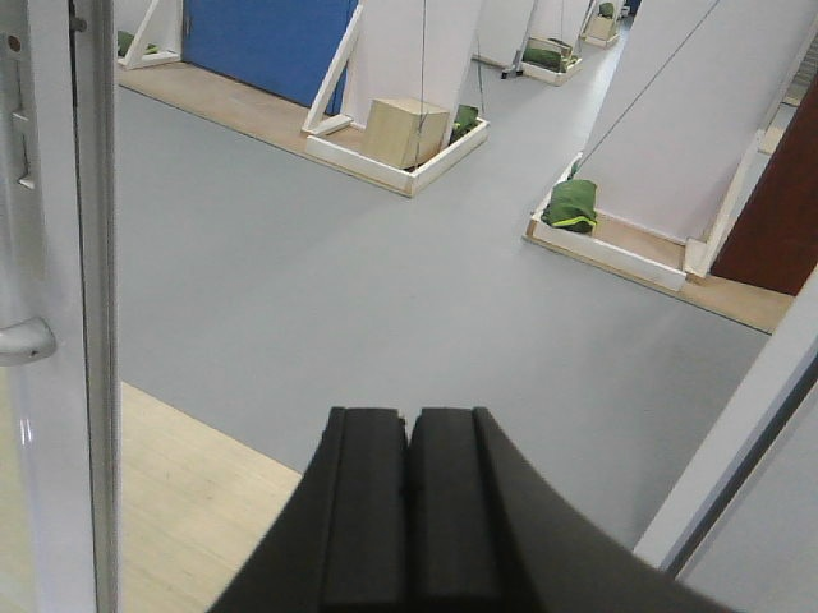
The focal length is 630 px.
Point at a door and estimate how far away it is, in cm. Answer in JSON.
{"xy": [50, 230], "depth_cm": 37.8}
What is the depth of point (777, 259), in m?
2.62
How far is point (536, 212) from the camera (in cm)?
267.1
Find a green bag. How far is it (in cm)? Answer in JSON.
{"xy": [571, 203], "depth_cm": 257.2}
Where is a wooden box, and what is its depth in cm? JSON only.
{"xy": [405, 130], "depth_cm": 270.2}
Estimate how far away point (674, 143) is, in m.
2.75
